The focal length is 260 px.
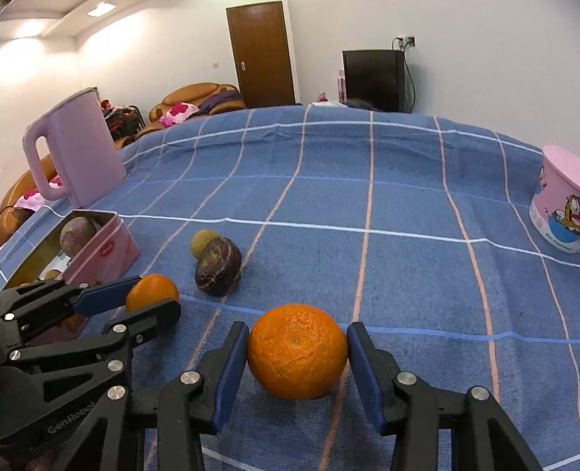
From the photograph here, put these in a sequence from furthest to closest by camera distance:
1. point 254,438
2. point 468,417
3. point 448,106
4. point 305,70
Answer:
point 305,70, point 448,106, point 254,438, point 468,417

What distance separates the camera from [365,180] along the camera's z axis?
0.901 ft

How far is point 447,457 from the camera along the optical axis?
69 millimetres

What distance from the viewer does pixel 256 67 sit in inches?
136.95

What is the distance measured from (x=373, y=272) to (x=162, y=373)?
6.06 inches

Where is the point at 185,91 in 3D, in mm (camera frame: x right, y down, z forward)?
(-1515, -2133, 3133)

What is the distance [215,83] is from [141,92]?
1.259 metres

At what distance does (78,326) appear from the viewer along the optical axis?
6.15 inches

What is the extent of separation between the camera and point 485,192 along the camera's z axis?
0.236m

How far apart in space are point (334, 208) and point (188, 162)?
261 millimetres

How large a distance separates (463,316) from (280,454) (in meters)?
0.131

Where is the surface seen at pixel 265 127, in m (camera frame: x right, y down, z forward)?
(-0.035, -0.152, 0.340)

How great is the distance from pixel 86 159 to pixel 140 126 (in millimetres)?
3861

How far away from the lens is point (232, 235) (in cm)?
22.4

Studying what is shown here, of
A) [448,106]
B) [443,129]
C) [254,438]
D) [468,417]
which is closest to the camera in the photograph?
[468,417]

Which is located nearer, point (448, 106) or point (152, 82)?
point (448, 106)

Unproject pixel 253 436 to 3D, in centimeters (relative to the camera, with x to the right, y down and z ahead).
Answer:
(-1.9, 9.7, 9.7)

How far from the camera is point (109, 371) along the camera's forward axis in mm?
74

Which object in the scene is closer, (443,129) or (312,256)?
(312,256)

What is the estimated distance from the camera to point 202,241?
0.633 ft

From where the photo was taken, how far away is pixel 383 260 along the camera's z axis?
17.8 cm

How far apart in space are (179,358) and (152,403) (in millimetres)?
85

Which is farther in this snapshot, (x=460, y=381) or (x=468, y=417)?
(x=460, y=381)
